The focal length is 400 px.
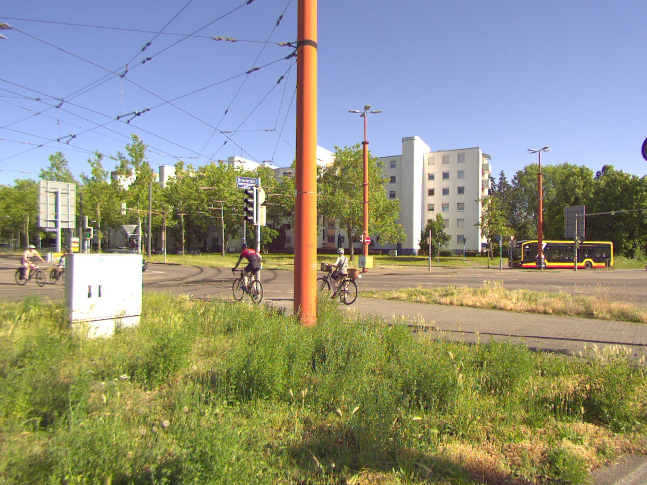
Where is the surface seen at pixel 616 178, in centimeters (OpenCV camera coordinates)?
(4264, -896, 5766)

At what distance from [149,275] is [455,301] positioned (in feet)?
64.4

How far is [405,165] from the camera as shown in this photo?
7101cm

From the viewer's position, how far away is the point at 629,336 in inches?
273

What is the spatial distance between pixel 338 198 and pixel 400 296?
41391 millimetres

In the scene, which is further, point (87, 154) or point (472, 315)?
point (87, 154)

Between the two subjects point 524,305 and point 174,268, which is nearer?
point 524,305

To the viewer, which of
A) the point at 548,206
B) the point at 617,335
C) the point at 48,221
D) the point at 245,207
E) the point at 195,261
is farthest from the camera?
the point at 548,206

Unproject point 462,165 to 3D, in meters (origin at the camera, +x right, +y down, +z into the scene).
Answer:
(24.71, -13.09, 70.33)

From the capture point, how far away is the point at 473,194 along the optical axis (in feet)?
228

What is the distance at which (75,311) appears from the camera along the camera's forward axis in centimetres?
654

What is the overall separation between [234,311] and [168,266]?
2704 cm

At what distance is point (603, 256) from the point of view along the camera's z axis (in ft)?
145

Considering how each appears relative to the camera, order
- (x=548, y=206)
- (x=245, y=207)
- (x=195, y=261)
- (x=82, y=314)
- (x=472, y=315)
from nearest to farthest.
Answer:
(x=82, y=314) < (x=472, y=315) < (x=245, y=207) < (x=195, y=261) < (x=548, y=206)

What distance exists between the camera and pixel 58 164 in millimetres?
56401

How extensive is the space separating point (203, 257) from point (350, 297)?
38.0 meters

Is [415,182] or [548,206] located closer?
[415,182]

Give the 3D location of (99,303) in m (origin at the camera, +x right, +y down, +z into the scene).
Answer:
(-3.80, 1.00, 6.80)

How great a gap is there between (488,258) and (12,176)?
73743mm

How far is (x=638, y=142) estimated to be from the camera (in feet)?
22.6

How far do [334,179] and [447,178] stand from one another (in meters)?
26.7

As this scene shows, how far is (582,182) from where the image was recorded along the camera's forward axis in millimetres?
74904

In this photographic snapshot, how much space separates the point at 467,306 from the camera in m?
10.6
